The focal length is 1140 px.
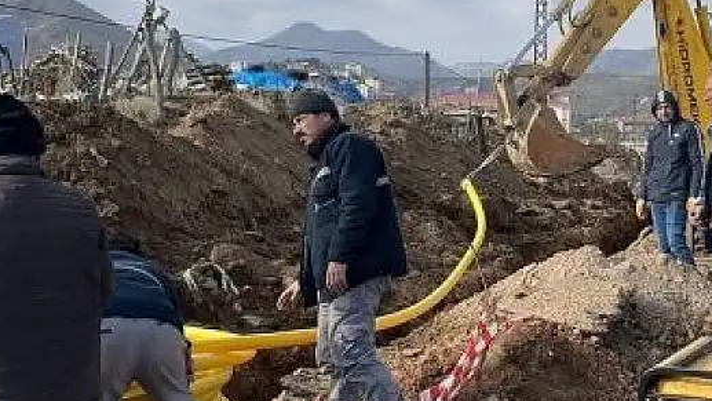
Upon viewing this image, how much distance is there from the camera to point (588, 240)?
16651mm

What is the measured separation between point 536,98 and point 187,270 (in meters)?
3.89

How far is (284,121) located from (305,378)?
13.1m

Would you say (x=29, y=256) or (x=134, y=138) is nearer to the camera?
(x=29, y=256)

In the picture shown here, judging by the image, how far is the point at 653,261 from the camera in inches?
332

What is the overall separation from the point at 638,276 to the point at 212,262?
5251 millimetres

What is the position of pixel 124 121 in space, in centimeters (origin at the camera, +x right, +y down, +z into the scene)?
(-287, -99, 1462)

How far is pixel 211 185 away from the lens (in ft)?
49.5

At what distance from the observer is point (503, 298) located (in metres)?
8.47

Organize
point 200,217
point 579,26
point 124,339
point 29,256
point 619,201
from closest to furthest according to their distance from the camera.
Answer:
point 29,256 < point 124,339 < point 579,26 < point 200,217 < point 619,201

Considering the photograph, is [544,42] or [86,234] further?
[544,42]

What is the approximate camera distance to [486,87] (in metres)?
13.1

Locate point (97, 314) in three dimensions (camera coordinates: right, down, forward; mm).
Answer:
(-864, 383, 3963)

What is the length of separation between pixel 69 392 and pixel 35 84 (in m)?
18.7

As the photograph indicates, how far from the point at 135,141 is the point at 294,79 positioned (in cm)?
1945

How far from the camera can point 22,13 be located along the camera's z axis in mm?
50808

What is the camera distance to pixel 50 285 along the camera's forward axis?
3782 millimetres

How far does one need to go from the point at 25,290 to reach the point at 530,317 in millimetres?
4240

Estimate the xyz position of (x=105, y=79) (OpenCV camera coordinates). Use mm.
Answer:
(-4376, -2138, 20549)

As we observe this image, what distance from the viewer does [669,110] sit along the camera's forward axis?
379 inches

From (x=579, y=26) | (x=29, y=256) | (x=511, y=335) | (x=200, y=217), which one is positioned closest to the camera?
(x=29, y=256)

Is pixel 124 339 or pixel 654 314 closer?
pixel 124 339

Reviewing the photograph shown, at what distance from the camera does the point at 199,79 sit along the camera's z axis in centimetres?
2600
